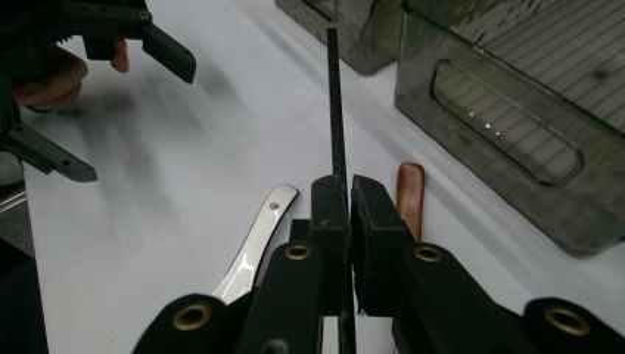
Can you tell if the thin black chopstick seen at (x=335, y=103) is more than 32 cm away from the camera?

No.

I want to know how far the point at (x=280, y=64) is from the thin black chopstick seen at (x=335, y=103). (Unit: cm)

15.6

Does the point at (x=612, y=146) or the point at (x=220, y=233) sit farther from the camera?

point at (x=220, y=233)

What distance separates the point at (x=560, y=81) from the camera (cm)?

22.8

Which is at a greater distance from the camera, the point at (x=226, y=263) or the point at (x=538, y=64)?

point at (x=538, y=64)

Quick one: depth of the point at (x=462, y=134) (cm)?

18.9

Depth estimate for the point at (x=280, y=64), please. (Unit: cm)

28.0

